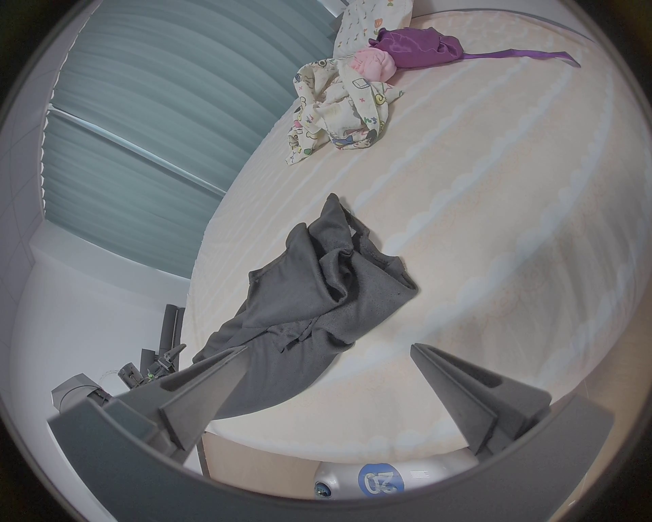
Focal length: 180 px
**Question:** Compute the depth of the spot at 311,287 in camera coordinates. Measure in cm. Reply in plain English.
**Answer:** The spot at 311,287 appears at a camera distance of 16.3 cm.

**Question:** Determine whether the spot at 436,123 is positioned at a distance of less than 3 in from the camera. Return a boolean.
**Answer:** false

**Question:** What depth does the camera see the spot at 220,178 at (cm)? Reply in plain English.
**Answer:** The depth of the spot at 220,178 is 140.3 cm.

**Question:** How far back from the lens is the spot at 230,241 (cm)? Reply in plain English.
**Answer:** The depth of the spot at 230,241 is 55.9 cm.

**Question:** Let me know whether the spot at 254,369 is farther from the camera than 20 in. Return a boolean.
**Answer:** false

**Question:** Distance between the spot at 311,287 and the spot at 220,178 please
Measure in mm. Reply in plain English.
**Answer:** Going straight from the spot at 311,287 to the spot at 220,178 covers 1763 mm.

